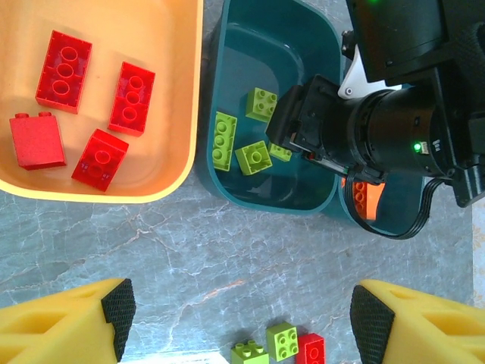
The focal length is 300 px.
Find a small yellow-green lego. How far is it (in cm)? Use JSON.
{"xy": [282, 337], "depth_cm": 34.4}
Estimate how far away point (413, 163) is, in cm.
17.1
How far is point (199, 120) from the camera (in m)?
0.324
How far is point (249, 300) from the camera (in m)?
0.353
